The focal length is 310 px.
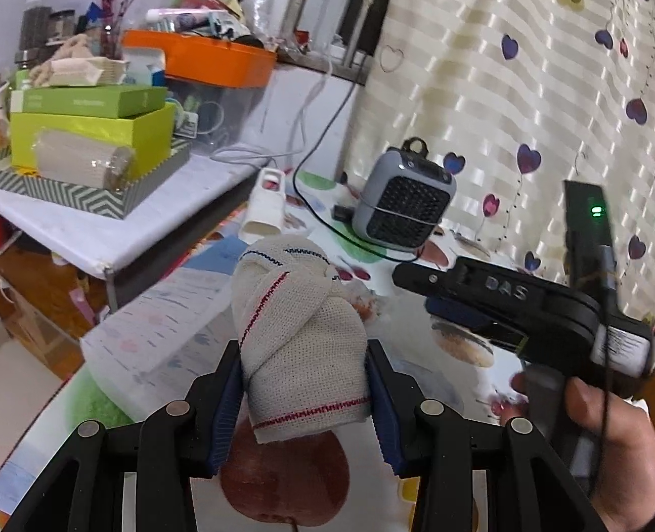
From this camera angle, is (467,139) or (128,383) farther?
(467,139)

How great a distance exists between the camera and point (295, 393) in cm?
8.8

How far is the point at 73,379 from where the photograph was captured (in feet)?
0.49

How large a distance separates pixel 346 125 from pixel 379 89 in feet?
0.38

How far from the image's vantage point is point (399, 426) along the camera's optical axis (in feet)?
0.24

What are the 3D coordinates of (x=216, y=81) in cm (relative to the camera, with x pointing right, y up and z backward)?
(-17.6, 30.3, -42.2)

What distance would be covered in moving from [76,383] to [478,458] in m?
0.23

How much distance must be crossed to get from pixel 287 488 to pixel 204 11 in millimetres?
651

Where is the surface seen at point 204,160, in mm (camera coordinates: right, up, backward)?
(-216, 190, -502)

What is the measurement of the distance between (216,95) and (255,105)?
14.8 centimetres

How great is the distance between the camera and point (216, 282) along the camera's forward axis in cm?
17.3

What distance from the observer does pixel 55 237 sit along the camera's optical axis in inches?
9.43

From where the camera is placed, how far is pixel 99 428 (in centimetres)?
5.8

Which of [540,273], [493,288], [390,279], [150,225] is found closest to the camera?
[493,288]

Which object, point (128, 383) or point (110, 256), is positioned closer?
point (128, 383)

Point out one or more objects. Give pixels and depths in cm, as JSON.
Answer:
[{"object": "grey fan heater", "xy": [404, 200], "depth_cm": 37.9}, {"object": "heart-print curtain", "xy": [530, 76], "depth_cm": 43.5}, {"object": "knotted white cloth", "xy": [300, 336], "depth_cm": 9.8}, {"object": "fruit-print tablecloth", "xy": [161, 339], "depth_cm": 13.2}]

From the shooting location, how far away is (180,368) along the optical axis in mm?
124

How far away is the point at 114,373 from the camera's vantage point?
0.12 metres
